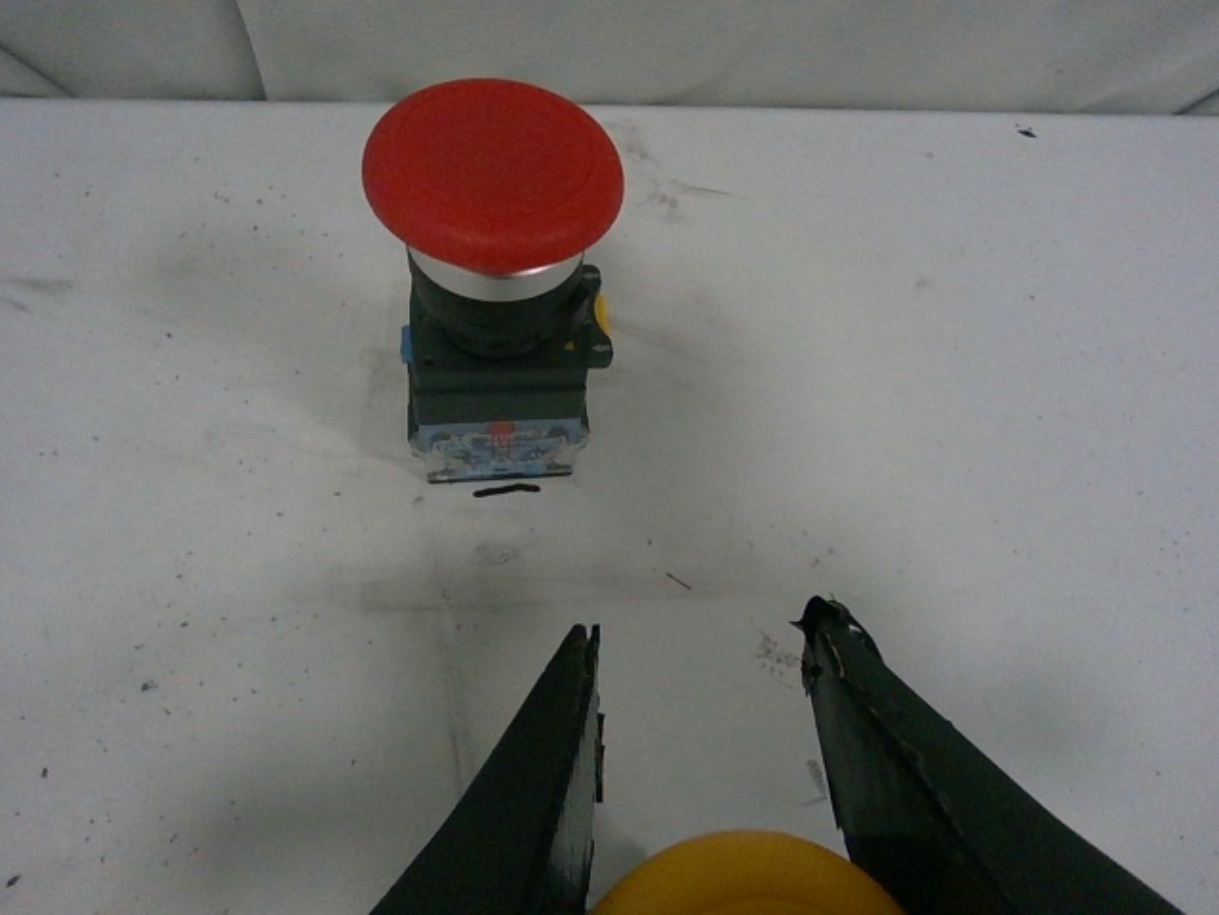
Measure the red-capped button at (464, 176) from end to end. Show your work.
Real size ≈ 3.7 cm
Edge pixels: (362, 176), (621, 176)
Size in the image = 621 - 362 = 259 px
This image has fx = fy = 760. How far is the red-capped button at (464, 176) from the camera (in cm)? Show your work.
Distance = focal length · real size / size in the image = 760 · 3.7 / 259 = 10.9 cm
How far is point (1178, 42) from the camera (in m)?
0.243
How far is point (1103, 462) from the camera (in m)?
0.197
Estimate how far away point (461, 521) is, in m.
0.164
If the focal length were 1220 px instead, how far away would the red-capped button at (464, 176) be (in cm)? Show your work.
Distance = focal length · real size / size in the image = 1220 · 3.7 / 259 = 17.4 cm
